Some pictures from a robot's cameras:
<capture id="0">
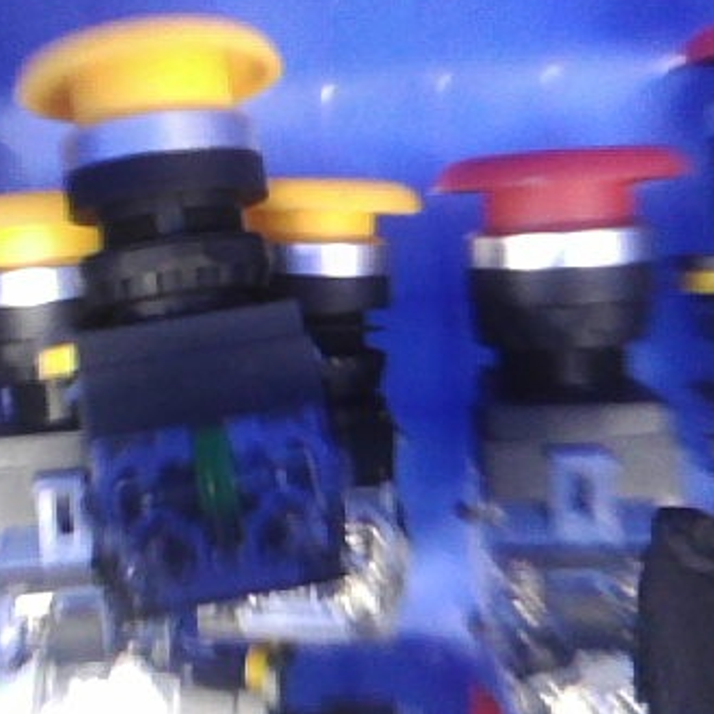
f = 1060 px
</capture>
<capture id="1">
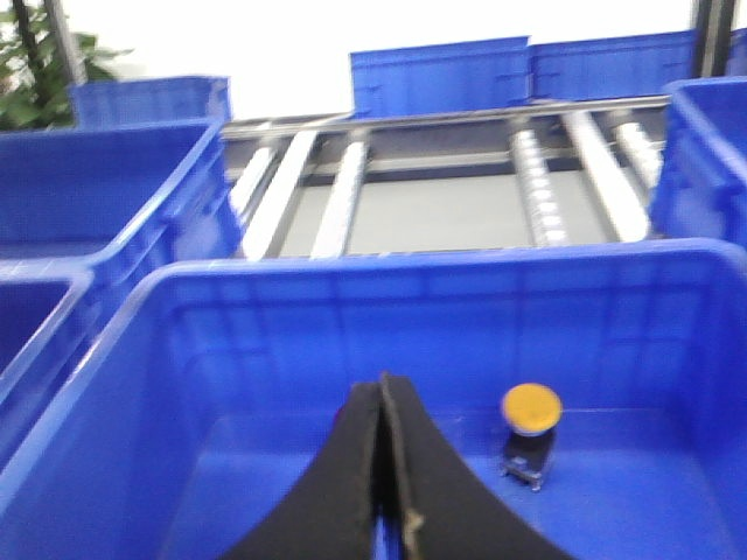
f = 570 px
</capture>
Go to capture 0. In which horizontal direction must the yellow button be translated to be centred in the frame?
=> right
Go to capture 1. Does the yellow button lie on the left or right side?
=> right
